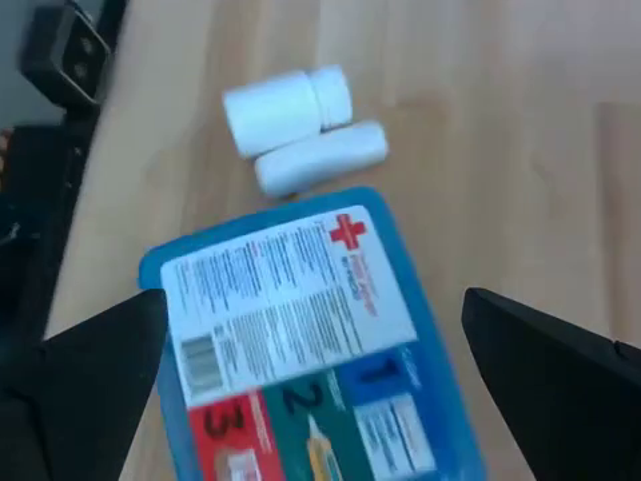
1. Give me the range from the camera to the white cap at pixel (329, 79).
24.7 cm
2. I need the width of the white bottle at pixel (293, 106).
3.6 cm
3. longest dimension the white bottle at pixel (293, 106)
7.0 cm
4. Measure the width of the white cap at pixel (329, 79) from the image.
1.9 cm
